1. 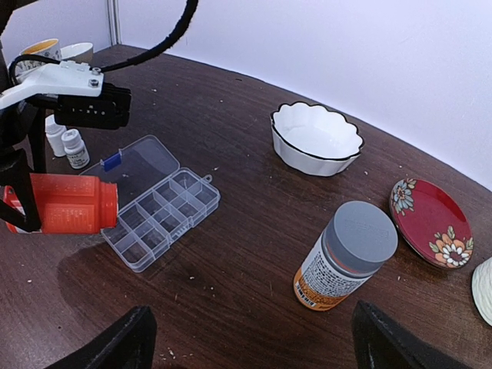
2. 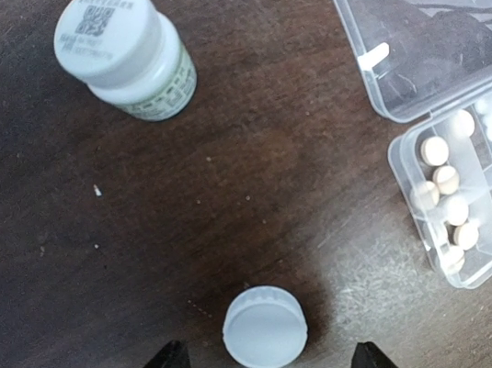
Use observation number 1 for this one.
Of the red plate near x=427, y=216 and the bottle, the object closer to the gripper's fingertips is the bottle.
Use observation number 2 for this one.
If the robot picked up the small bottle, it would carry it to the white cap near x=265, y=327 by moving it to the right in the frame.
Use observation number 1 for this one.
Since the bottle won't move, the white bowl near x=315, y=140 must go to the left in the image to meet it.
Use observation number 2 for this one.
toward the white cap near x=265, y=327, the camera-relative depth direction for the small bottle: farther
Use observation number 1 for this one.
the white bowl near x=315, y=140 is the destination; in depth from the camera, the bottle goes farther
